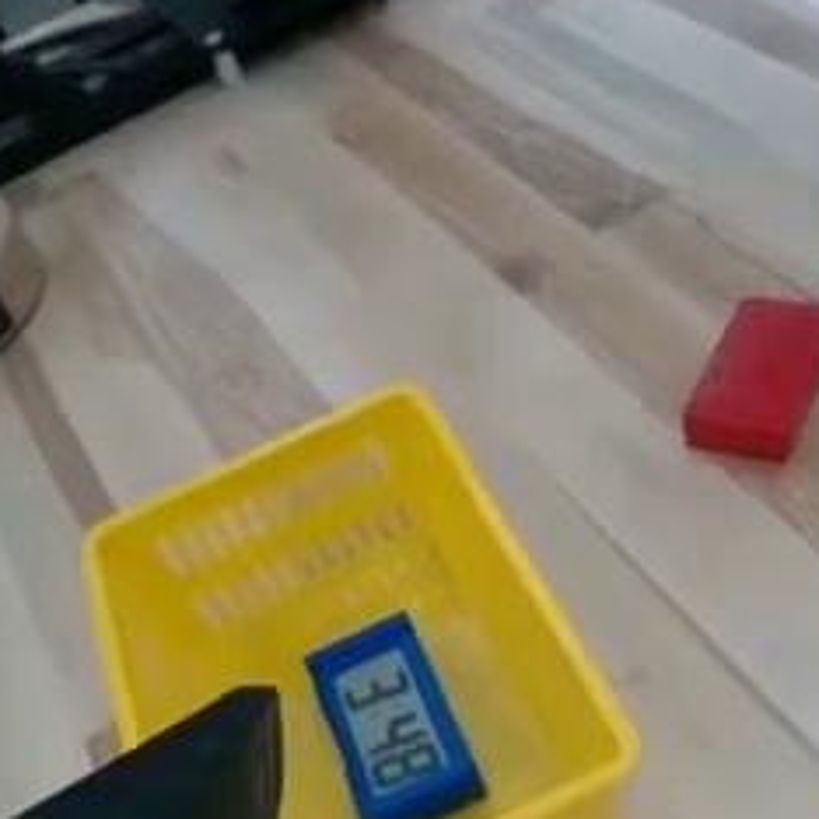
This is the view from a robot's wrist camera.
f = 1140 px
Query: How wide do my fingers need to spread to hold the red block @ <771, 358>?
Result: 3.6 cm
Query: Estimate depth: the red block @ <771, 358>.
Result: 38.0 cm
